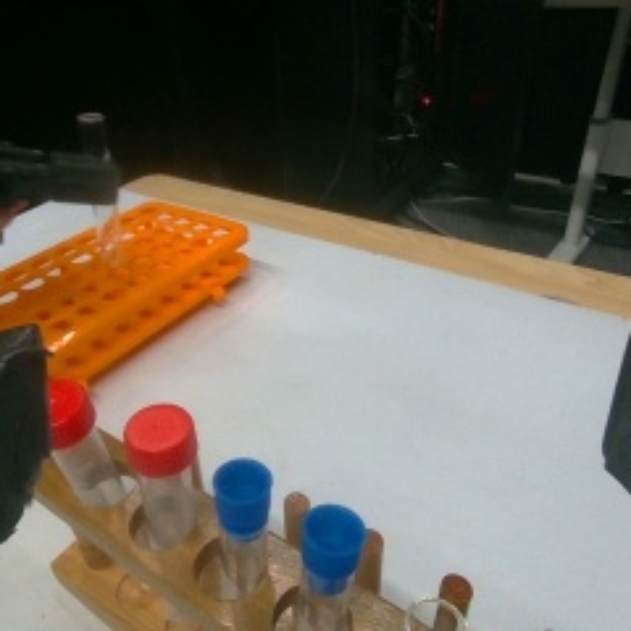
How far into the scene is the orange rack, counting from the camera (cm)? 38.8 cm
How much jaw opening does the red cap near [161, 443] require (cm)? 2.0 cm
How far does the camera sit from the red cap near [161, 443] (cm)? 16.3 cm
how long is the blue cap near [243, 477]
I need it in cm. 2.1 cm
